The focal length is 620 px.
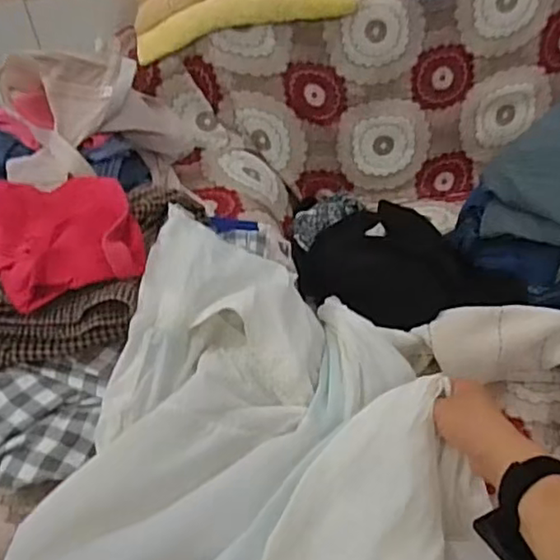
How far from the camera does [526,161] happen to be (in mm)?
819

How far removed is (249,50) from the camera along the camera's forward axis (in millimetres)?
1024

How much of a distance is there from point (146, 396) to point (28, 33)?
858 millimetres

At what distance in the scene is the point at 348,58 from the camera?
41.48 inches

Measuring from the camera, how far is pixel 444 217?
41.56 inches

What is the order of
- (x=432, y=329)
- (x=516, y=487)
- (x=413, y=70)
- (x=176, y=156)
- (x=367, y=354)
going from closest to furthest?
(x=516, y=487)
(x=367, y=354)
(x=432, y=329)
(x=176, y=156)
(x=413, y=70)

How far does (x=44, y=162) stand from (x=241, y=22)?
0.410 metres

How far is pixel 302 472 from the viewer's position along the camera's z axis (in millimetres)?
515

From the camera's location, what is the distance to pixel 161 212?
0.679m

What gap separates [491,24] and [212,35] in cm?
45.9

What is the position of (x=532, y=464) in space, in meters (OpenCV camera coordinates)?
(0.190, 0.139, 0.449)

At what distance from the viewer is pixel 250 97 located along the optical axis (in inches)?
41.35

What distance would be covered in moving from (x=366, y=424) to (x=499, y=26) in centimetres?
81.8

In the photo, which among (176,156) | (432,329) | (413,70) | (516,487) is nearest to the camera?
(516,487)

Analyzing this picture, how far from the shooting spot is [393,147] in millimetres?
1118

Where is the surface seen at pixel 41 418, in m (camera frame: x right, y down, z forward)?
(-0.225, 0.132, 0.574)

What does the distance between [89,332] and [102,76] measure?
41.5 centimetres

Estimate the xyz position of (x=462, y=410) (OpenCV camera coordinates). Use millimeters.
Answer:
(160, 115, 528)

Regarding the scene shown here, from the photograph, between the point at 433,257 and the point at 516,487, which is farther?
the point at 433,257

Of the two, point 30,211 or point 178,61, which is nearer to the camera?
point 30,211

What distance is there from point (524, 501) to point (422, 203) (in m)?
0.736

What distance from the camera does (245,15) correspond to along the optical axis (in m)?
1.009

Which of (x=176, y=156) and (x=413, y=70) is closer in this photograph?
(x=176, y=156)
